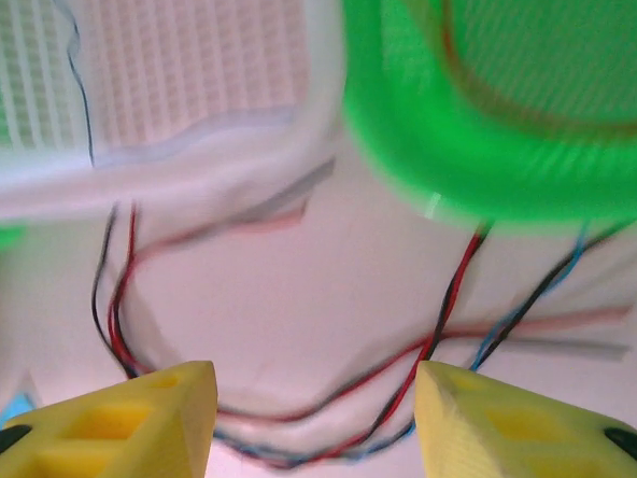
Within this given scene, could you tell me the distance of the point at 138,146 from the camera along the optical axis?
30.4cm

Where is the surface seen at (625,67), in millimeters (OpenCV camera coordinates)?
(150, -84, 206)

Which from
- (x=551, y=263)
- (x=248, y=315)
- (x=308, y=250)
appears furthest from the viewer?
(x=248, y=315)

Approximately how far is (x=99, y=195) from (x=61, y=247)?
194 mm

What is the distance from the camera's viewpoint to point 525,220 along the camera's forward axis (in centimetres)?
14.4

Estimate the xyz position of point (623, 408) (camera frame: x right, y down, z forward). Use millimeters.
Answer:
(162, 90, 228)

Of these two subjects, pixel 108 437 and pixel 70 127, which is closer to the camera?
pixel 108 437

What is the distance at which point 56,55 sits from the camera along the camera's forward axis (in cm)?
30.0

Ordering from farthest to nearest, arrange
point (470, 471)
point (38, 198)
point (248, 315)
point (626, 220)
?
point (248, 315)
point (38, 198)
point (626, 220)
point (470, 471)

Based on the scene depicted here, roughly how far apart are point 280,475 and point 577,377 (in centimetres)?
20.6

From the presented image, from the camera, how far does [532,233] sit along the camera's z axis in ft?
0.757

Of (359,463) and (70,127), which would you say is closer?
(359,463)

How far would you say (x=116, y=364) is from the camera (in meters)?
0.344

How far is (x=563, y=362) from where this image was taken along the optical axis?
9.22 inches

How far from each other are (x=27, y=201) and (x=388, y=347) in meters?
0.218

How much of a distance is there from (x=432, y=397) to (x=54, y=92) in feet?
1.090

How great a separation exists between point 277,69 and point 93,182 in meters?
0.131

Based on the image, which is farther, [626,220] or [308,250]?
[308,250]

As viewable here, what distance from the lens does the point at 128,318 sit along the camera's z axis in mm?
333

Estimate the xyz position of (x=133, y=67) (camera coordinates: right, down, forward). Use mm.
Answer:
(-132, -123, 296)

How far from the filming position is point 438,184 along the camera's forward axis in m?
0.151

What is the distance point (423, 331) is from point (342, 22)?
0.179 meters

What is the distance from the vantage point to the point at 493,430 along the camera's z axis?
6.5 cm
